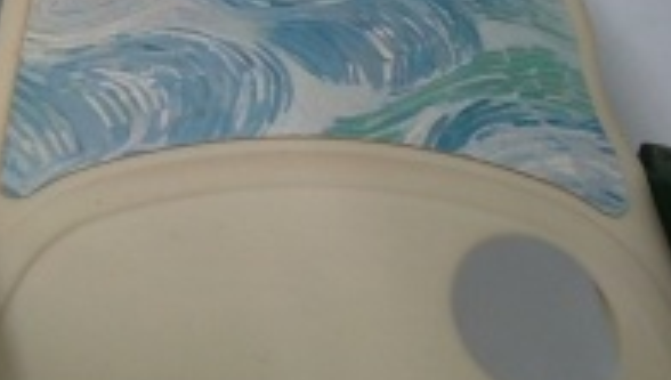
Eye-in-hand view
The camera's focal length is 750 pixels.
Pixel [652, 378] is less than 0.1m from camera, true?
Yes.
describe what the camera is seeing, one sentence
A close, slightly blurry view of a beige molded surface with a round flat patch on it and a panel of painterly blue and green swirls above.
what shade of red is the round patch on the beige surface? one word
Grey
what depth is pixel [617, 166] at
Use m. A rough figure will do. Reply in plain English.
Roughly 0.08m from the viewpoint.
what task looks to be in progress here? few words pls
Unclear, no action visible
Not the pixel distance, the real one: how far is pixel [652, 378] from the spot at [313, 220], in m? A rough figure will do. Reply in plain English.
About 0.04m.
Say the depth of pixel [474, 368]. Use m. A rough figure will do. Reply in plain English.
The camera is 0.07m from pixel [474, 368].
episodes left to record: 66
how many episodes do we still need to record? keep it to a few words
66 episodes
